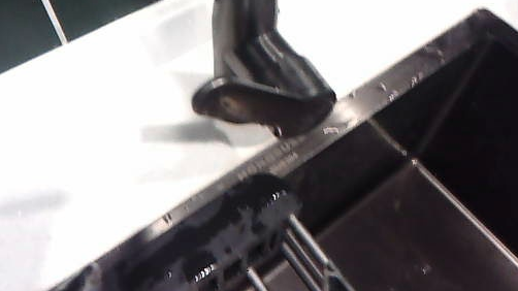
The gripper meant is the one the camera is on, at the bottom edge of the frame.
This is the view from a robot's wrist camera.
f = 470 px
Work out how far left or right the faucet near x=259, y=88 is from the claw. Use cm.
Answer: Right by 1.0cm.
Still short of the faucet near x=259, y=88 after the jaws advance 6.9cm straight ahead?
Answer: Yes.
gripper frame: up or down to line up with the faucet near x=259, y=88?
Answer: Down.
